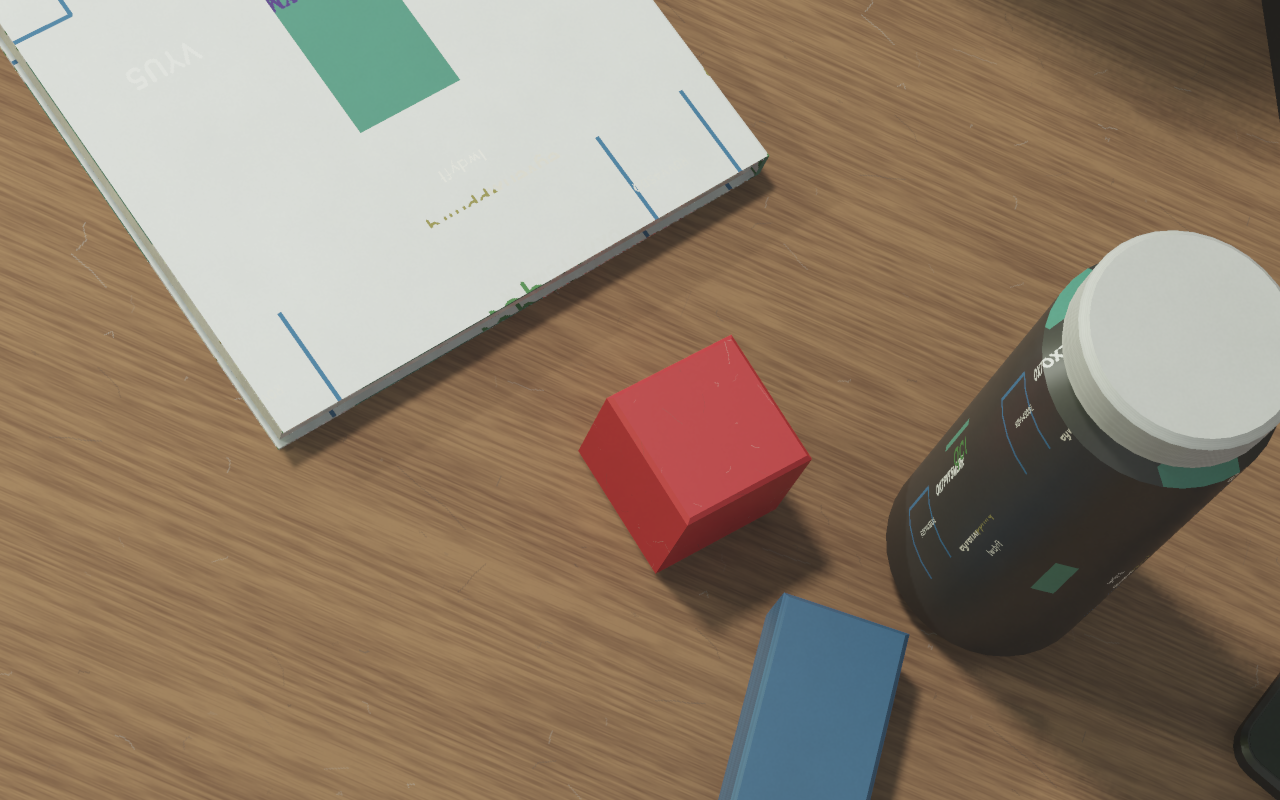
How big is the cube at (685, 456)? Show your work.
Physical size ≈ 5.3 cm
Endpoints: (611, 503), (774, 401)
Size in the image = √((774 - 611)² + (503 - 401)²) = 192 px
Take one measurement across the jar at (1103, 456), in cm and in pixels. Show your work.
Physical size ≈ 5.9 cm
Endpoints: (1010, 355), (1174, 533)
Size in the image = √((1174 - 1010)² + (533 - 355)²) = 242 px
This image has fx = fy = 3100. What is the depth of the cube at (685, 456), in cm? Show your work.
Depth = focal length × physical size / size in the image = 3100 × 5.3 / 192 = 85.6 cm
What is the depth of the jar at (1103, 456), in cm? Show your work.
Depth = focal length × physical size / size in the image = 3100 × 5.9 / 242 = 75.6 cm
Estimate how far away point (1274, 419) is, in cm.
70.8
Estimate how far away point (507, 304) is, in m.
0.833
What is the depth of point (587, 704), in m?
0.808
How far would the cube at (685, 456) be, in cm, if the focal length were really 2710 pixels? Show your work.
Depth = focal length × physical size / size in the image = 2710 × 5.3 / 192 = 74.8 cm
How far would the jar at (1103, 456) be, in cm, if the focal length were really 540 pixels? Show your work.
Depth = focal length × physical size / size in the image = 540 × 5.9 / 242 = 13.2 cm
